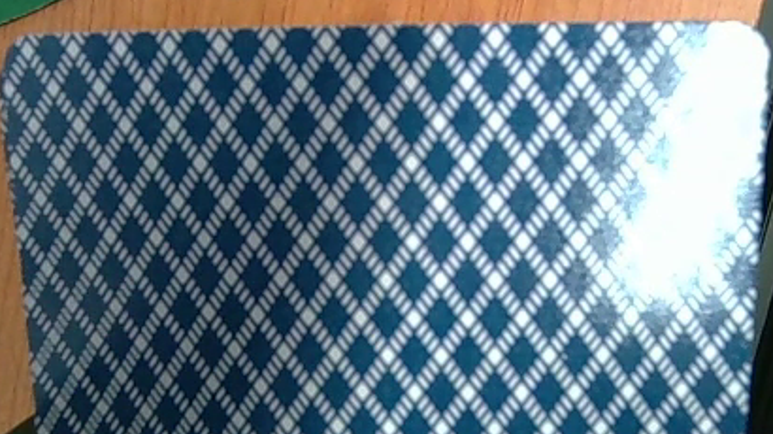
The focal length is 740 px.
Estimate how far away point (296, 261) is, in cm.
6.1
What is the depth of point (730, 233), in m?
0.059
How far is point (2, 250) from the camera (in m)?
0.261
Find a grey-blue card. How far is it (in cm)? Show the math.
Location: (389, 299)
Endpoints: (29, 320), (753, 312)
Size in pixels = √((753 − 29)² + (320 − 312)²) = 724 px
True size ≈ 6.2 cm
Distance from the camera = focal length × true size ÷ size in pixels = 740 × 6.2 ÷ 724 = 6.3 cm
